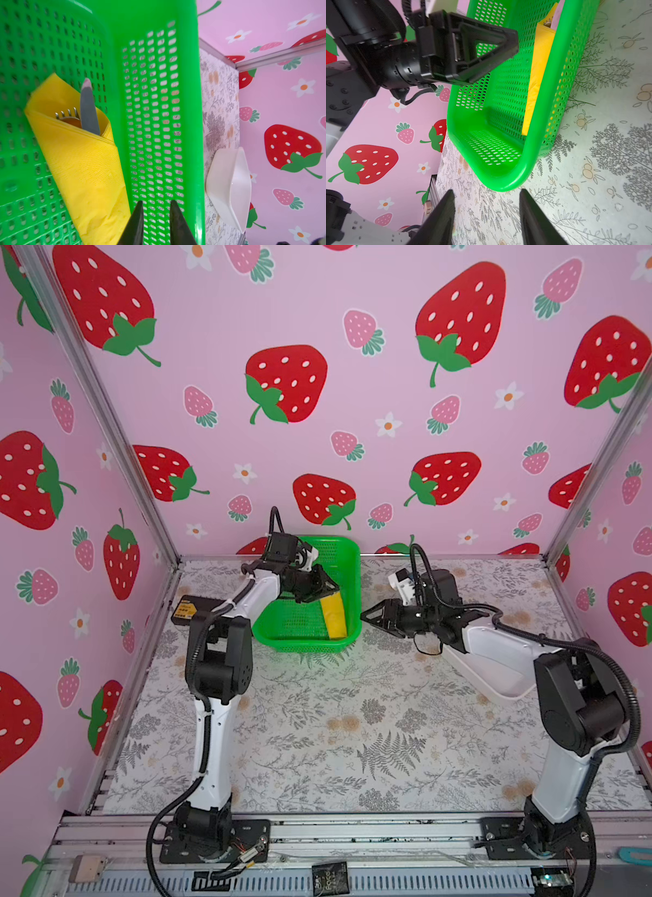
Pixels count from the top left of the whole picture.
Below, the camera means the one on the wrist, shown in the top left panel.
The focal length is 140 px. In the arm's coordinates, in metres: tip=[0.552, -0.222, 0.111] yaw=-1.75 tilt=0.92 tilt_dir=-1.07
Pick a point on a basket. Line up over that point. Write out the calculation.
Basket: at (154, 106)
Going straight down, the gripper lands at: (110, 185)
Offset right in the picture ~ 0.030 m
Offset up in the picture ~ 0.076 m
Picture right, in the arm's axes = (cos(yaw), sin(yaw)) = (cos(-1.75), sin(-1.75)) = (-0.178, -0.984)
Picture up, in the arm's axes = (-sin(yaw), cos(yaw)) = (0.984, -0.178)
Move = offset right * picture right + offset up * picture up = 0.030 * (-0.178, -0.984) + 0.076 * (0.984, -0.178) = (0.069, -0.043) m
New position = tip + move = (0.552, -0.222) + (0.069, -0.043) = (0.621, -0.265) m
Length of the move = sqrt(0.069**2 + (-0.043)**2) = 0.081 m
Lined up before moving (within 0.02 m)? 0.081 >= 0.02, so no
